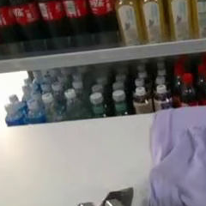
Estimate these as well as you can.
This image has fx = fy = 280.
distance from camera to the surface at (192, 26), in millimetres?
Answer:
796 millimetres.
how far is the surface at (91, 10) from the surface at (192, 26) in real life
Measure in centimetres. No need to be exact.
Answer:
29 centimetres.
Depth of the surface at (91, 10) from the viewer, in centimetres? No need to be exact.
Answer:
84 centimetres.
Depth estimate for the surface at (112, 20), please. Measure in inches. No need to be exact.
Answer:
33 inches.
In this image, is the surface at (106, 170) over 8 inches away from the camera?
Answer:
Yes.
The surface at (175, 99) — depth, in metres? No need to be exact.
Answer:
0.89 metres.
